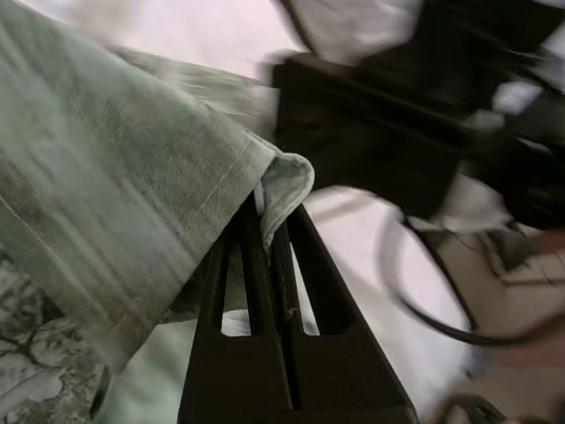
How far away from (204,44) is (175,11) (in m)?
0.050

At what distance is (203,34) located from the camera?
507 millimetres

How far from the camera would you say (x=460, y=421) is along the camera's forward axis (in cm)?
52.8

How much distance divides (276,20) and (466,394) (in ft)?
1.698

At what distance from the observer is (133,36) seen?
1.489 feet

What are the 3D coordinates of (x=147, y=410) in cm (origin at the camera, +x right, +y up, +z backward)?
(-10.0, -14.8, -31.7)

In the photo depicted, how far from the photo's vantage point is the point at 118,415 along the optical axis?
11.81 inches

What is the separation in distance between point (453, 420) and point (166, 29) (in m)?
0.546

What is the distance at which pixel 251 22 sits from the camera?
557mm

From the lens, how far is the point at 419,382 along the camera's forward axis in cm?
51.9

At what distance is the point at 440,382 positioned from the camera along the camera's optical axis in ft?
1.808

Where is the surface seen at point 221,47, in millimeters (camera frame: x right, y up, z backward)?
(-72, 189, -513)

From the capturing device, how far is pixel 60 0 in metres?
0.414

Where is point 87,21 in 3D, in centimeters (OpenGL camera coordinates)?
(-19.6, 19.2, -42.6)

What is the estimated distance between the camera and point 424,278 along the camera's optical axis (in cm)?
56.3
